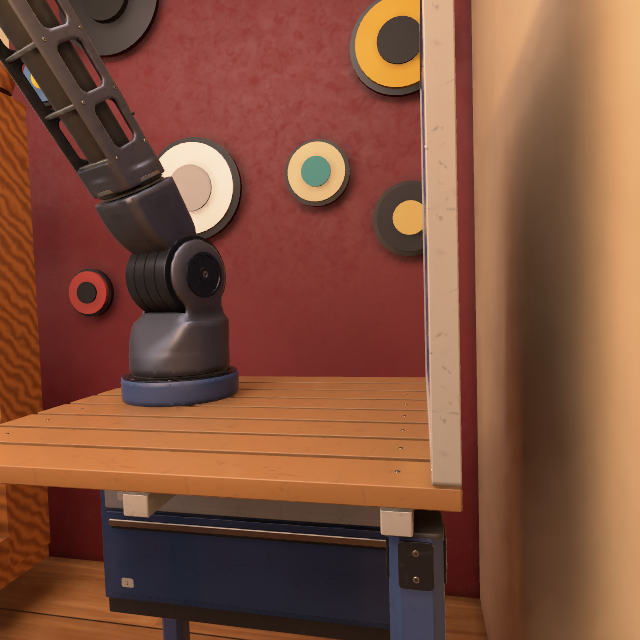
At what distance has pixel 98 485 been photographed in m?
0.475

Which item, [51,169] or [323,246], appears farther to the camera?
[51,169]

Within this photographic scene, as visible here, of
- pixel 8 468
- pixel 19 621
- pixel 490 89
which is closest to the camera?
pixel 8 468

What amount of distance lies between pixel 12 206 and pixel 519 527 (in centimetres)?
161.0

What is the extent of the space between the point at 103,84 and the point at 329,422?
568 mm

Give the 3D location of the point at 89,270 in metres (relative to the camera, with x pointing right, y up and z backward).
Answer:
(-0.859, 0.184, -1.771)

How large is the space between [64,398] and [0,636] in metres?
0.774

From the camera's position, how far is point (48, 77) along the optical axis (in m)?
0.639

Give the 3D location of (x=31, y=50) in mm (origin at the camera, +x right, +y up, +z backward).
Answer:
(-375, 350, -617)

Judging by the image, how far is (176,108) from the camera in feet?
5.565

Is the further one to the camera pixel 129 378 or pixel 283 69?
pixel 283 69

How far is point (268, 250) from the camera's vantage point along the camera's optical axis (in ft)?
5.422

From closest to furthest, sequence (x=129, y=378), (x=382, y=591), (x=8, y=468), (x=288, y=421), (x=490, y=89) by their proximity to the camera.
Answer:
(x=8, y=468) → (x=288, y=421) → (x=382, y=591) → (x=129, y=378) → (x=490, y=89)

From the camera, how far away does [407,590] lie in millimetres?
426

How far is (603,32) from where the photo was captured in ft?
1.452

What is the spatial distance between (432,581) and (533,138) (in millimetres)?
628

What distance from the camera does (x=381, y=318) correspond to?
1584mm

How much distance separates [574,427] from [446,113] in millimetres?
386

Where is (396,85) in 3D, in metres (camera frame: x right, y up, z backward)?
(0.241, 0.737, -1.494)

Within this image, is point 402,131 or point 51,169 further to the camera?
point 51,169

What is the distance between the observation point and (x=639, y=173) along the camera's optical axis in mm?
376

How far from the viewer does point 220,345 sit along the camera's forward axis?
811 millimetres

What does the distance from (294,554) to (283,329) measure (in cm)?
96.7
